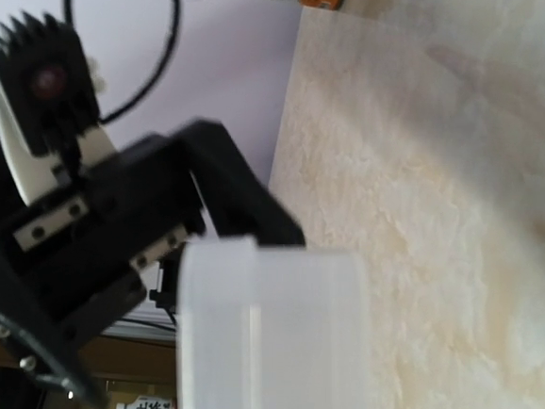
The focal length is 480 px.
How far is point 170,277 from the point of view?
56.2cm

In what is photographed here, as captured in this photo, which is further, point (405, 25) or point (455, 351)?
point (405, 25)

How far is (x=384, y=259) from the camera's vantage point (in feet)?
1.003

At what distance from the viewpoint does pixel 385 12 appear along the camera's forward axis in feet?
1.128

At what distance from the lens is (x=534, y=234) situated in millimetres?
172

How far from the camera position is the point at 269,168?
792mm

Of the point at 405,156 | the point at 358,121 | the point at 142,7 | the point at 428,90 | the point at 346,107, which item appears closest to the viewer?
the point at 428,90

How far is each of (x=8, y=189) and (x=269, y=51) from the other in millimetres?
512

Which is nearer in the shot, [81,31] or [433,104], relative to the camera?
[433,104]

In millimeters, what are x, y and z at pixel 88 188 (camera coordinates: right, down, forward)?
(-86, -7, 217)

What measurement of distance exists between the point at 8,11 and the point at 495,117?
68.0 cm

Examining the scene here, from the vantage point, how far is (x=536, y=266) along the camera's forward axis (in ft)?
0.554

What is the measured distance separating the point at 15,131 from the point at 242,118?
1.866ft

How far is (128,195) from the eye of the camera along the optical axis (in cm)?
22.2

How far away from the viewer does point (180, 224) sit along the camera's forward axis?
0.252 m

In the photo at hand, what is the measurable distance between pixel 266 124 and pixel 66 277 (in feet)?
1.833

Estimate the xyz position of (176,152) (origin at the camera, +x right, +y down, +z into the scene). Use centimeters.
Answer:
(-4.7, -2.6, 23.1)
